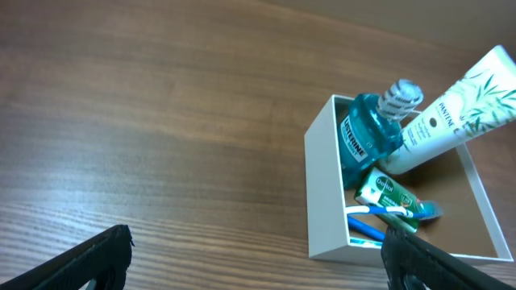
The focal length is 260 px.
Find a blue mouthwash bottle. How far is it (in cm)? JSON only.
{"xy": [369, 127], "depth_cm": 29.0}
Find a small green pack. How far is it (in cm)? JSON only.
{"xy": [380, 192], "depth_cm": 36.3}
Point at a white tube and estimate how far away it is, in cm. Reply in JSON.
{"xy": [473, 109], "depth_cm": 27.0}
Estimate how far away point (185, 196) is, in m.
0.336
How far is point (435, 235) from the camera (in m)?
0.360
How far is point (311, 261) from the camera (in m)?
0.327
